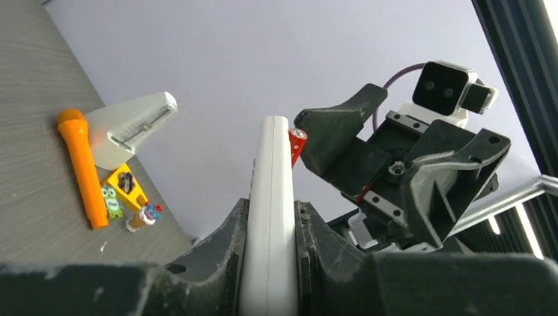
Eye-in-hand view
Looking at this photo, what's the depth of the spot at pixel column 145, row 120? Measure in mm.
658 mm
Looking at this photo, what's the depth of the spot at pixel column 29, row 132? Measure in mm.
546 mm
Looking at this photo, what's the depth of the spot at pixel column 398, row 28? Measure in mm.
811 mm
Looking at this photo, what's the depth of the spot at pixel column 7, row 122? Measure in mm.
516 mm
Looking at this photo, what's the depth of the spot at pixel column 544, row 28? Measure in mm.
2051 mm
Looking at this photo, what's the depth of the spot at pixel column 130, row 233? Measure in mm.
662 mm
